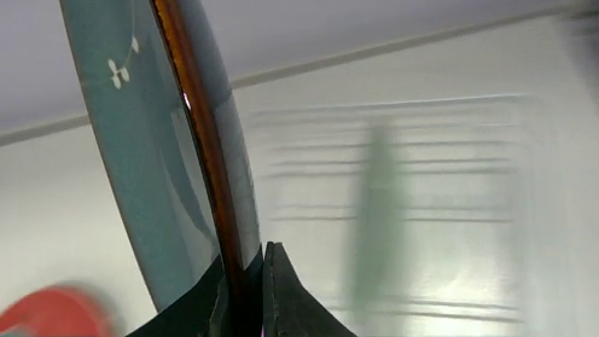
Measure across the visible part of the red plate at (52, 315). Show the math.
Actual size ≈ 14.7 cm
Edges: (3, 310), (114, 313)
Size in the image = √((114 - 3)² + (313 - 310)²) = 111 px
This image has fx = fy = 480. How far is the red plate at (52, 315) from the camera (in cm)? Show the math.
Distance from the camera = focal length × actual size / size in the image = 480 × 14.7 / 111 = 63.6 cm
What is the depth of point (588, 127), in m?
0.545
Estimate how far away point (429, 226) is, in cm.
54.2
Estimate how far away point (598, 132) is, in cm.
54.0
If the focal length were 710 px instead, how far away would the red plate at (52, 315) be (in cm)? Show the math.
Distance from the camera = focal length × actual size / size in the image = 710 × 14.7 / 111 = 94.0 cm
